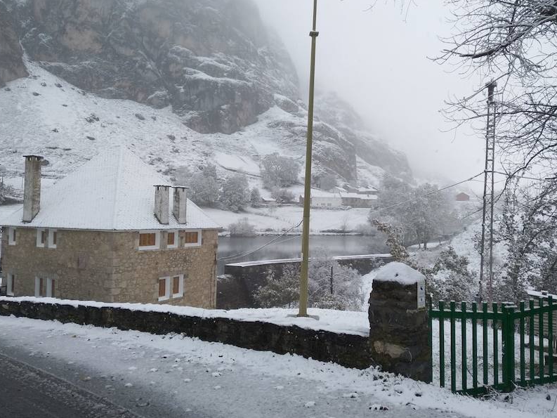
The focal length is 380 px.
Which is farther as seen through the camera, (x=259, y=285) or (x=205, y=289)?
(x=259, y=285)

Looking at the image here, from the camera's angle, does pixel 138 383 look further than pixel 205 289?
No

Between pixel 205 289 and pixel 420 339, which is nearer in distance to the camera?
pixel 420 339

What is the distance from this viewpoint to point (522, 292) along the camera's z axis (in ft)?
73.1

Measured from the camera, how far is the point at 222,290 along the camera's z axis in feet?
99.6

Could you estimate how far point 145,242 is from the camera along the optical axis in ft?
64.6

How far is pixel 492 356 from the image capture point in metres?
8.22

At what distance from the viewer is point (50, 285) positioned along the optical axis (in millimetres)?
20202

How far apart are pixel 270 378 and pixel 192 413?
1.32 m

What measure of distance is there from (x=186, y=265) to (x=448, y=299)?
661 inches

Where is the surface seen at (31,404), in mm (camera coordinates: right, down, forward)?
(-2978, 2360, 4723)

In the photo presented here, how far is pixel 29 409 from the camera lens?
4.57 meters

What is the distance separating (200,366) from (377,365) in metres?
2.64

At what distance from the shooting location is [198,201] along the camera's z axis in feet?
234

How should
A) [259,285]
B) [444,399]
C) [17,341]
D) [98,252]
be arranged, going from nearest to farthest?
[444,399] < [17,341] < [98,252] < [259,285]

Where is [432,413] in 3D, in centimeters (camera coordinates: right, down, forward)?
(177, 235, 443)

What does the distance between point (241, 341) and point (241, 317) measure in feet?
1.25

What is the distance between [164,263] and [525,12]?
1901 centimetres

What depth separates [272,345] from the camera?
6.28 metres

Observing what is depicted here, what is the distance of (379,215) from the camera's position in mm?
62801

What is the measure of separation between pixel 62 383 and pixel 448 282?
82.2ft

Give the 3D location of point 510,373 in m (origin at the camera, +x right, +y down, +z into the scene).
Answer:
(3.21, 2.27, 5.30)

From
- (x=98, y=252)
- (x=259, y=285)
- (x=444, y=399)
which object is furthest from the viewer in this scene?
(x=259, y=285)
